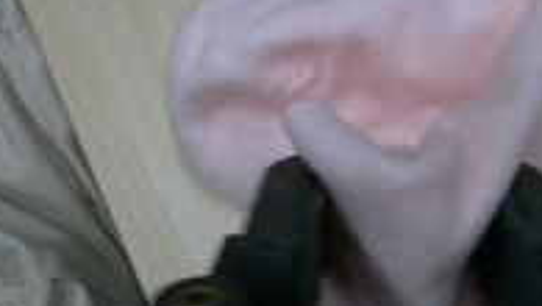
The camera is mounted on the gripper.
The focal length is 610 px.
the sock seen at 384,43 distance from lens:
0.097 m
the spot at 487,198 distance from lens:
0.084 m
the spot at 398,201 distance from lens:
0.086 m
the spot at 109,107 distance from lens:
0.154 m
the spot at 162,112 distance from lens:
0.149 m
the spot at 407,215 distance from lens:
0.086 m
